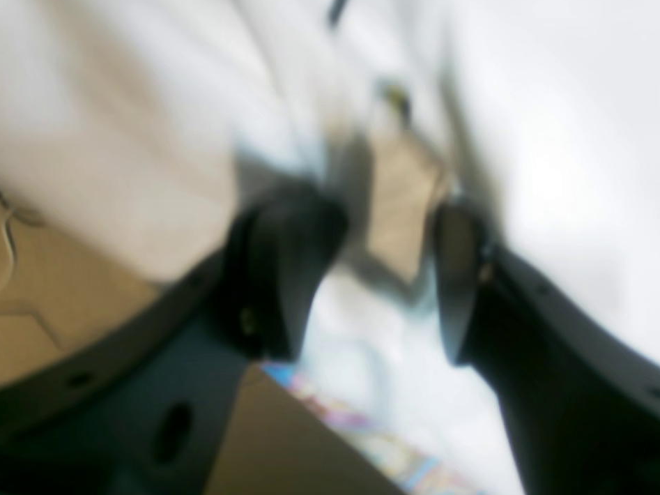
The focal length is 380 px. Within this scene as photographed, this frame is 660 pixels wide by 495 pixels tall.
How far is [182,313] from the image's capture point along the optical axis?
0.242 ft

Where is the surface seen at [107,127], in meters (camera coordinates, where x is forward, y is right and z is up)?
(0.114, -0.062, 0.034)

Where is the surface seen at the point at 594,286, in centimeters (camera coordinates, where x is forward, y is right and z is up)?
(12.2, 9.0, -1.3)

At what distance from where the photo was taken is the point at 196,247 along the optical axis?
4.83 inches

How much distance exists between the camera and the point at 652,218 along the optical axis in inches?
4.57

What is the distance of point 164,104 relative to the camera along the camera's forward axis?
110 millimetres

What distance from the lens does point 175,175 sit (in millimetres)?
117

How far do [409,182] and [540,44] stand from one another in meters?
0.051

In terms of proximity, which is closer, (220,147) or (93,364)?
(93,364)

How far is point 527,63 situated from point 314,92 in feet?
0.194

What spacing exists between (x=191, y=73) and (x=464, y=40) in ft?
0.241

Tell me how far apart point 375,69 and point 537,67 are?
0.147 ft

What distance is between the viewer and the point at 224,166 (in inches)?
4.54

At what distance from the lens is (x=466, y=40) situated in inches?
3.86

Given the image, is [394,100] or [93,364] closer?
[93,364]

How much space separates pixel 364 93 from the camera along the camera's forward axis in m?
0.105

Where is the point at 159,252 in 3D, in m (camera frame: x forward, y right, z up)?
(0.124, -0.052, -0.002)

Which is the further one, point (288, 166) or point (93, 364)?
point (288, 166)

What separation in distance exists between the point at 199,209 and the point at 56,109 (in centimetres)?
4.6

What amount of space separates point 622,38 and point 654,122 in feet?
0.087

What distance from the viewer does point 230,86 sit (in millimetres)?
107
